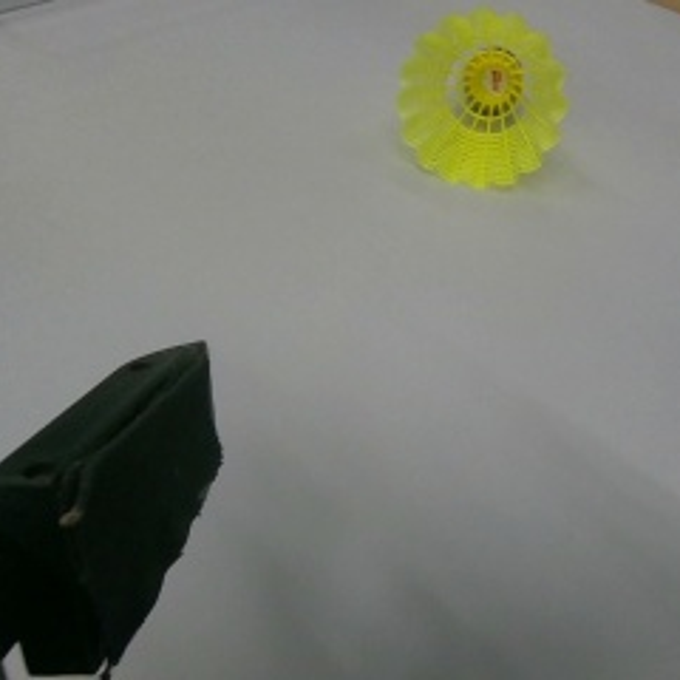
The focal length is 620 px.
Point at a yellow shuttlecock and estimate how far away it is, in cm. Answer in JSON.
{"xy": [480, 77], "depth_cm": 24.6}
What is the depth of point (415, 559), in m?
0.148
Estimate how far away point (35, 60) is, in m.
0.281
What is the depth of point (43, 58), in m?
0.283
